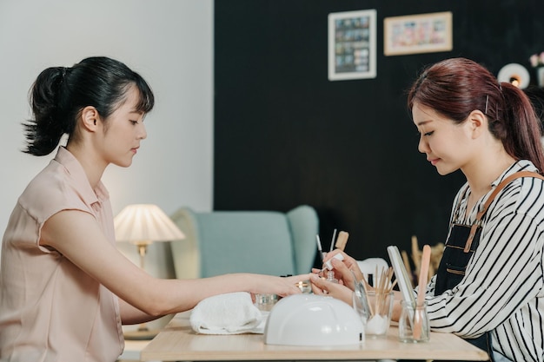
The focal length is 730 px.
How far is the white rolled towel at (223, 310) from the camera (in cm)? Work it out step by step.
Endpoints: (189, 317), (267, 314)
Physical size ~ 17.1 cm
Size in pixels = sqrt((267 - 189)**2 + (317 - 314)**2) = 78 px
Distance = focal length * physical size / size in pixels = 730 * 17.1 / 78 = 160.0 cm
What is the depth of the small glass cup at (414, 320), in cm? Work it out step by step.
Endpoints: (415, 304), (414, 343)
Physical size ~ 7.8 cm
Size in pixels = sqrt((415 - 414)**2 + (343 - 304)**2) = 39 px
Distance = focal length * physical size / size in pixels = 730 * 7.8 / 39 = 146.0 cm
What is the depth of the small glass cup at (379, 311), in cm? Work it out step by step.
Endpoints: (380, 294), (378, 336)
Physical size ~ 9.1 cm
Size in pixels = sqrt((380 - 378)**2 + (336 - 294)**2) = 42 px
Distance = focal length * physical size / size in pixels = 730 * 9.1 / 42 = 158.2 cm
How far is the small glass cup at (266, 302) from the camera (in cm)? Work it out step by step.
Endpoints: (255, 297), (280, 297)
Physical size ~ 6.9 cm
Size in pixels = 280 - 255 = 25 px
Distance = focal length * physical size / size in pixels = 730 * 6.9 / 25 = 201.5 cm
